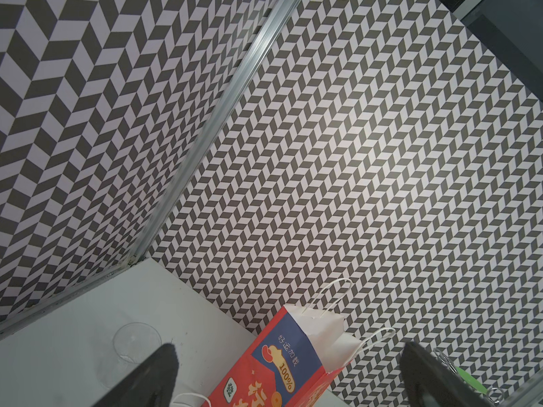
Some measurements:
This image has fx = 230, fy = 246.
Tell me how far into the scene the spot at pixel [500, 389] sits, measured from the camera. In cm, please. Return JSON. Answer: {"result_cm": 62.5}
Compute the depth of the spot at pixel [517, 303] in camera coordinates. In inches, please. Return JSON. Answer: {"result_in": 23.0}
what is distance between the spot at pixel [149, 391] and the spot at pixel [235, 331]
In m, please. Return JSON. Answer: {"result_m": 0.601}
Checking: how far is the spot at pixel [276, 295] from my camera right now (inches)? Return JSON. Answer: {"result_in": 24.9}
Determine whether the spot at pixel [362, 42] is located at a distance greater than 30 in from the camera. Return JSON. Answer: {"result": false}
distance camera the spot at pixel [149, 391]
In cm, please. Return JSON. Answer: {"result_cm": 7.6}
